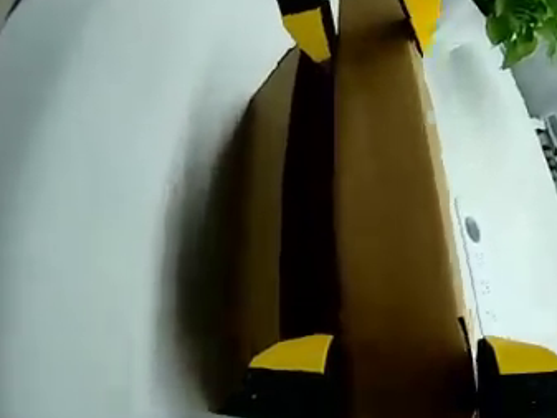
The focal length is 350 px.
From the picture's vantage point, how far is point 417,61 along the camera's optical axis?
0.154 metres

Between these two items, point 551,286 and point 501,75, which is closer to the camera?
point 551,286

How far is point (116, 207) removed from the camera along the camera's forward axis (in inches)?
9.01

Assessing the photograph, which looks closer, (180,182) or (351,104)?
(351,104)

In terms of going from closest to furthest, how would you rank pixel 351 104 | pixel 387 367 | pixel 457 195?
1. pixel 387 367
2. pixel 351 104
3. pixel 457 195

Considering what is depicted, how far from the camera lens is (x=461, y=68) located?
2.162ft

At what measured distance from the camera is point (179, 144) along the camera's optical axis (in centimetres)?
27.0

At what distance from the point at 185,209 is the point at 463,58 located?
0.764m

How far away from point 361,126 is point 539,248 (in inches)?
25.34

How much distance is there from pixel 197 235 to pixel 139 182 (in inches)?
2.28

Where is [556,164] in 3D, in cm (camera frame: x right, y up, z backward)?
(252.8, 39.6, -244.8)

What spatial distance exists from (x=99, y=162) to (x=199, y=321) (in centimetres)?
13.0

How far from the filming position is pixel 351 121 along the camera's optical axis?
0.149 m

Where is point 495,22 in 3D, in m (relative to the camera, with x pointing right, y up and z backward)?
(0.375, 0.352, -0.481)

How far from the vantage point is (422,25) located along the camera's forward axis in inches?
6.08

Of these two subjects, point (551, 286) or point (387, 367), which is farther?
point (551, 286)

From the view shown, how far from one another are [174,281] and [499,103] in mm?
870

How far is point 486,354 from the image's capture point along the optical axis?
84mm

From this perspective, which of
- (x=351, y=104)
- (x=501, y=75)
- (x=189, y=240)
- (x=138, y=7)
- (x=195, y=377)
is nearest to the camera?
(x=351, y=104)

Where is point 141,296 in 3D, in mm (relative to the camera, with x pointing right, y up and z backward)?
(-96, -58, -218)

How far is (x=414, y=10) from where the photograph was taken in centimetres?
14.9

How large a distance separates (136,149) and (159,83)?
66 millimetres

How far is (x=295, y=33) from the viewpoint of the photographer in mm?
173
